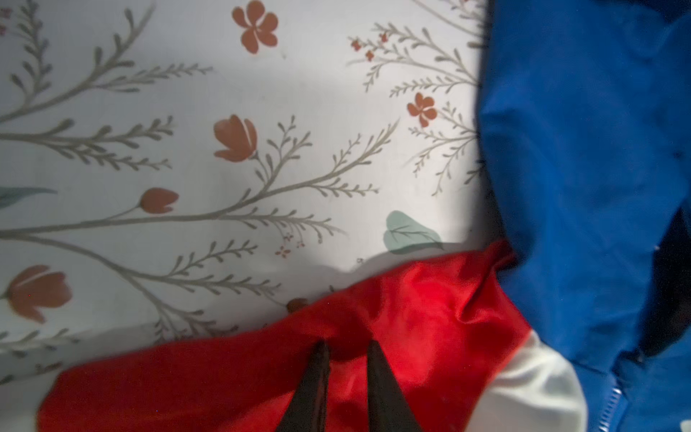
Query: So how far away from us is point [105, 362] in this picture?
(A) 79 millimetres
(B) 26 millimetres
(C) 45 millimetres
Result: A
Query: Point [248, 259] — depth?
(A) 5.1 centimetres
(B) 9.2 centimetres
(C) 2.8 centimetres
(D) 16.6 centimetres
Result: B
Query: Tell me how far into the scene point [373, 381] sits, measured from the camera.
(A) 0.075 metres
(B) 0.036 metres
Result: A
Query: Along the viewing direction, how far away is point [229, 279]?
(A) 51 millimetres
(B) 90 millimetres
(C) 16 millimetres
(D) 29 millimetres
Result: B
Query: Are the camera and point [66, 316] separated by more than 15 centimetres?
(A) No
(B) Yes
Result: A
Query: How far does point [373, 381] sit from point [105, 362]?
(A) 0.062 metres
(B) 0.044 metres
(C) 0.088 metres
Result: C
